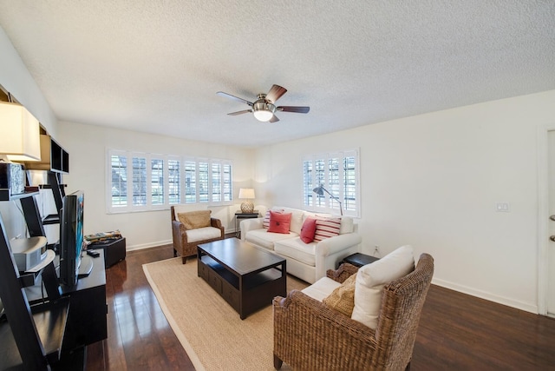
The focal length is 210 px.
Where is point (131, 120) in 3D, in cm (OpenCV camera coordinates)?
(-238, -106, 341)

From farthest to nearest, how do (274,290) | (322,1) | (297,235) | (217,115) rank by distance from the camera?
(297,235) → (217,115) → (274,290) → (322,1)

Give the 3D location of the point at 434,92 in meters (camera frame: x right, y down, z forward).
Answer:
(1.75, -1.03, 2.33)

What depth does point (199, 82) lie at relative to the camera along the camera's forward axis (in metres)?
2.11

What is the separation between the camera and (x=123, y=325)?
2025mm

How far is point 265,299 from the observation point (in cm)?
230

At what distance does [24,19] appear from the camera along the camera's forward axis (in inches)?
52.4

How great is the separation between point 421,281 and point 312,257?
68.5 inches

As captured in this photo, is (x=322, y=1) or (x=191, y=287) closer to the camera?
(x=322, y=1)

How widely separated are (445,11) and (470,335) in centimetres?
262

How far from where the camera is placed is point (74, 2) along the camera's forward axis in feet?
3.93

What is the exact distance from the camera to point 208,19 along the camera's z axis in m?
1.33

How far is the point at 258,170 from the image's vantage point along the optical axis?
234 inches

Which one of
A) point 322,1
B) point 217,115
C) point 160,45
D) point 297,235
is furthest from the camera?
point 297,235

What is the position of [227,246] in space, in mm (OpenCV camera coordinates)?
(-727, 886, 3055)

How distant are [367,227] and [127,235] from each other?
4567 millimetres

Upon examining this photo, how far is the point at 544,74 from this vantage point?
1.92 metres

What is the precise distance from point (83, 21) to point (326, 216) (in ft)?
10.7

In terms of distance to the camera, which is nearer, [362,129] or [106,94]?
[106,94]

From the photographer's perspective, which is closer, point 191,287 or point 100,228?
point 191,287

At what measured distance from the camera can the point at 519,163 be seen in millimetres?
2387

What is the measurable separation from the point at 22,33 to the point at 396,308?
2.89 meters

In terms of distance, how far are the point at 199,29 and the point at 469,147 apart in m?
3.29
